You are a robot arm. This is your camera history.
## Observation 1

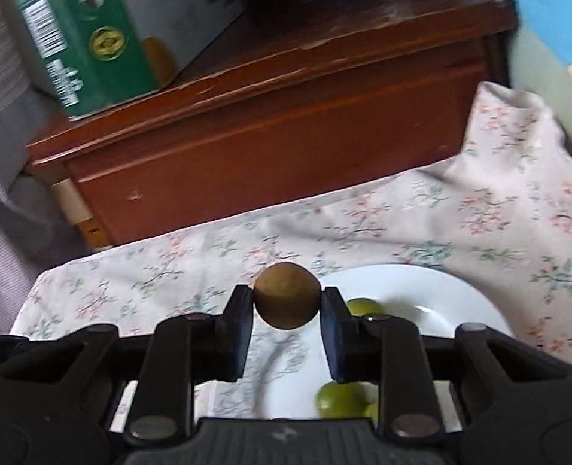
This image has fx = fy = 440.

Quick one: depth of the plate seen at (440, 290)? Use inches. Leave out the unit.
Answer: 12.3
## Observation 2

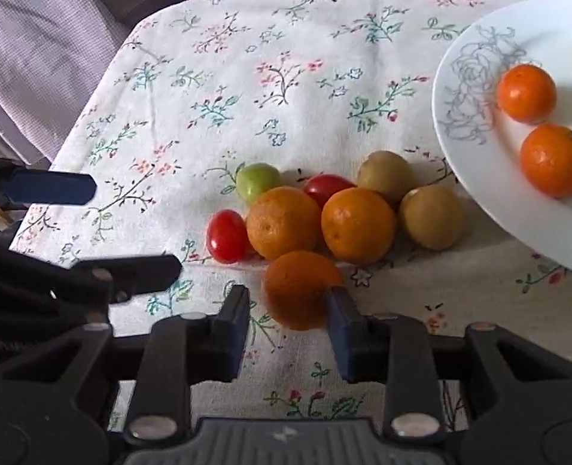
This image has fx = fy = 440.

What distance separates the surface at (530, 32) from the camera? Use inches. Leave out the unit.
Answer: 8.8
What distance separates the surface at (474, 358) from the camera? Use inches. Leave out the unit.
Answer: 3.2
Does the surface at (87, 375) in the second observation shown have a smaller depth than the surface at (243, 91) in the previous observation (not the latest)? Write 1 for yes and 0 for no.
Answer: 1
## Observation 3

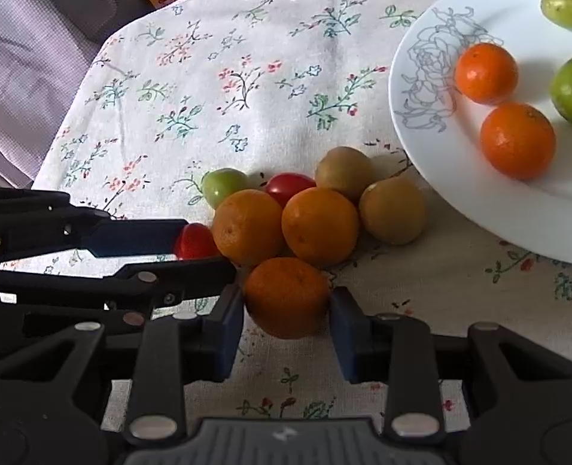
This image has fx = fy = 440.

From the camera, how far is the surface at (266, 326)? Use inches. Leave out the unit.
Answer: 5.7
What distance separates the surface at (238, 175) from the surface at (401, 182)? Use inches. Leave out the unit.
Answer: 3.4
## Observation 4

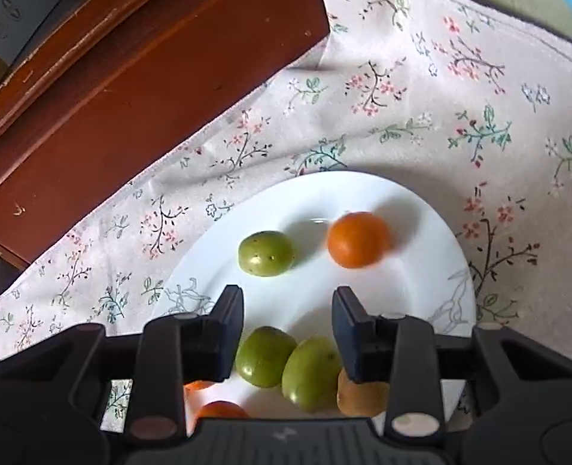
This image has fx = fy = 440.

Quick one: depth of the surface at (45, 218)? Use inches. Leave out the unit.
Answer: 15.9
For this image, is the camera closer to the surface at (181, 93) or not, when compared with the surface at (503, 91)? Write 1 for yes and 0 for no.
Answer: 0
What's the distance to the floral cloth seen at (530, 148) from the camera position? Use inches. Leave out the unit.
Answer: 8.5
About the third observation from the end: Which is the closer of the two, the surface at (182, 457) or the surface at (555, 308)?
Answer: surface at (182, 457)
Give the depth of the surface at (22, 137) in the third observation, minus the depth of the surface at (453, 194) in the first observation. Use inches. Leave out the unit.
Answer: 7.5
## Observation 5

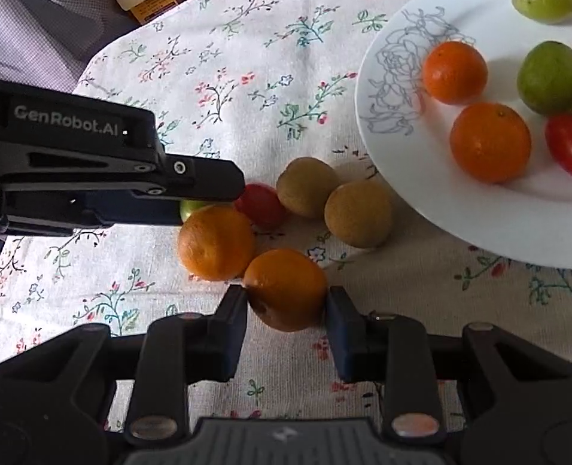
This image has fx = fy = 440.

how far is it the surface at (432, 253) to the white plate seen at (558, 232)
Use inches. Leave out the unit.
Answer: 2.0
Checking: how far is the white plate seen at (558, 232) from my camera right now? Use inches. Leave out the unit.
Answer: 5.4
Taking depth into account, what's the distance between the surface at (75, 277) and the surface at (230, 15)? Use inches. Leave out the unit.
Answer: 9.7
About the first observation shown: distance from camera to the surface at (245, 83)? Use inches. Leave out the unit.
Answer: 14.1
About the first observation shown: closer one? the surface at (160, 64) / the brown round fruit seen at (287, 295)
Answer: brown round fruit seen at (287, 295)
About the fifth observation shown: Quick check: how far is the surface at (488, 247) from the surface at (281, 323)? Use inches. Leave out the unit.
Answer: 3.0
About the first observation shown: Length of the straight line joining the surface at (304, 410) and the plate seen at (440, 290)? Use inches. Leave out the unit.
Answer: 5.1
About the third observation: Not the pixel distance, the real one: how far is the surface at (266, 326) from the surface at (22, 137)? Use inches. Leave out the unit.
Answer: 23.9
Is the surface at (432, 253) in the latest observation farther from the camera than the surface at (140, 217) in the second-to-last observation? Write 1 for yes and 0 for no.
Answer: 0
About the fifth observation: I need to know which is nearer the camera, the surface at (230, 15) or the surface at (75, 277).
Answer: surface at (75, 277)
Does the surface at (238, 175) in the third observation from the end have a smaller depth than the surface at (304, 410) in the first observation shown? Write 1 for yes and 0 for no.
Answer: 1
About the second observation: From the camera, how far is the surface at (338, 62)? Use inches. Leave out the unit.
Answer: 10.9
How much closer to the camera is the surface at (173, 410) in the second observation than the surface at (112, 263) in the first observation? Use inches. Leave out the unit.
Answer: 17.0
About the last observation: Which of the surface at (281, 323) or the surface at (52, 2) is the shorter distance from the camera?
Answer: surface at (281, 323)
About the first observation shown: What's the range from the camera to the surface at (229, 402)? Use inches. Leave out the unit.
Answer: 11.7
